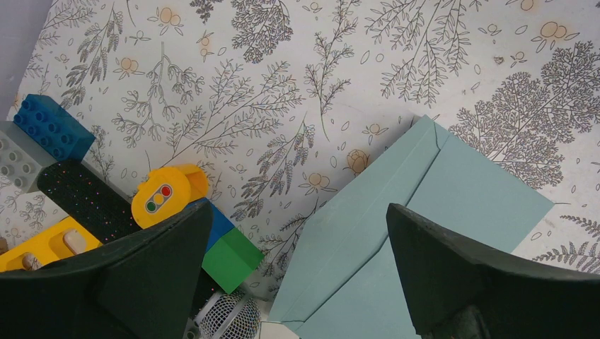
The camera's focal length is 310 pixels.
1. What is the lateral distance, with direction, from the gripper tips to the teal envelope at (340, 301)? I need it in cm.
3.7 cm right
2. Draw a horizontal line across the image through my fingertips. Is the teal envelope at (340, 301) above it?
no
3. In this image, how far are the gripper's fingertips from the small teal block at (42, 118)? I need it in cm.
27.3 cm
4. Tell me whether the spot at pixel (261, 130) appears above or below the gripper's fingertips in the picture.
above
